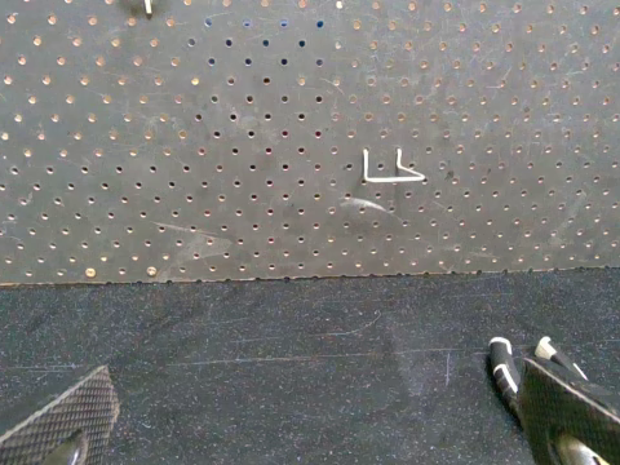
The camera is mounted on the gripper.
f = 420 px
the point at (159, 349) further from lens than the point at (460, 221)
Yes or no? no
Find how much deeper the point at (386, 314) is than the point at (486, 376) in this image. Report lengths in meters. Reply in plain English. My estimate is 0.052 m.
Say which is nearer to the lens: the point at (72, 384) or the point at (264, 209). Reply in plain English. I'd say the point at (72, 384).
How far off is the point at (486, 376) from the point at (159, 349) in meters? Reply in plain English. I get 0.232 m.
